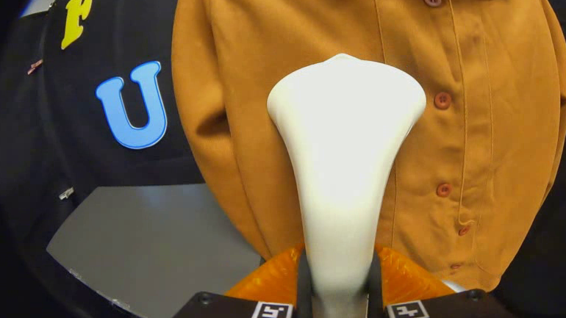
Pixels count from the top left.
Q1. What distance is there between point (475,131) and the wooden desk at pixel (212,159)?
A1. Not in the image.

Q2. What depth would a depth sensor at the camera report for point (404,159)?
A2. 19.8cm.

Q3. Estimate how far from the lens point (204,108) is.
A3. 20.5cm.

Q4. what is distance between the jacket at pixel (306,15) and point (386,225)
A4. 24.3cm.

